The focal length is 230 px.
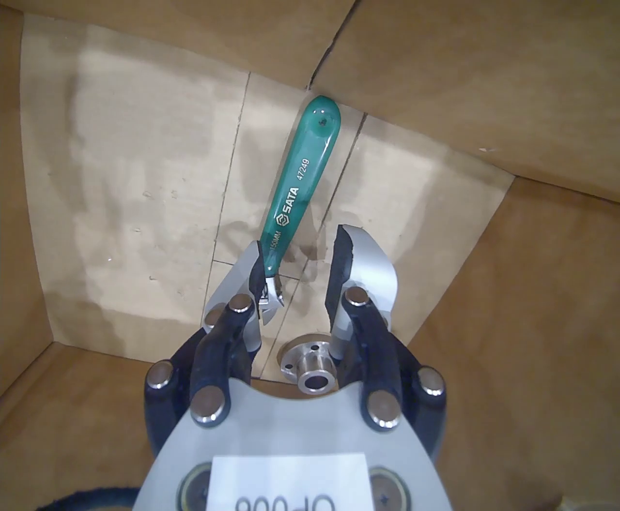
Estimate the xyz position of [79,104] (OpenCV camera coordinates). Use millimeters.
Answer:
(-112, -74, 110)

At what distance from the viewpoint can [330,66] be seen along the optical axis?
0.070 meters

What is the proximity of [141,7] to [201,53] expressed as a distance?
0.042m

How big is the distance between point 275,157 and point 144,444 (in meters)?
0.200

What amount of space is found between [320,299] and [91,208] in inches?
6.17

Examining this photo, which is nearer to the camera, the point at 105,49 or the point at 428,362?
the point at 105,49

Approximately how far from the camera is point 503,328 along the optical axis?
126mm

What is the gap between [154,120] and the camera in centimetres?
11.6

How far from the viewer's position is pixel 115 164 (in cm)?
12.5

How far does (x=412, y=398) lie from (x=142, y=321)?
7.37 inches

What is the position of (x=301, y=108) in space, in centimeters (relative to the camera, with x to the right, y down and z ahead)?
(0.1, -7.2, 11.7)

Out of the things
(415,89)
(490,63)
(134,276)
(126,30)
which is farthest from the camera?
(134,276)

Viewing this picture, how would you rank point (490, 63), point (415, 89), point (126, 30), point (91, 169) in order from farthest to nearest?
point (91, 169) → point (126, 30) → point (415, 89) → point (490, 63)

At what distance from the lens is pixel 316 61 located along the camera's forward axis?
7.0cm

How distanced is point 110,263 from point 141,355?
0.087 metres

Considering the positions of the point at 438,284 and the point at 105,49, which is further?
the point at 438,284

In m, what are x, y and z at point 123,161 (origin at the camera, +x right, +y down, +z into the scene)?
(-0.097, -0.048, 0.124)

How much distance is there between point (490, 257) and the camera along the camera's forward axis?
0.471ft

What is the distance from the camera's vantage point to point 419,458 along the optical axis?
0.049m

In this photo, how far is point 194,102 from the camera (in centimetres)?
11.3

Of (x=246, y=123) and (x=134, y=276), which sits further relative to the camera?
(x=134, y=276)

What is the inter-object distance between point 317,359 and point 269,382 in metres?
0.061

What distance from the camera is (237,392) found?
2.44 inches
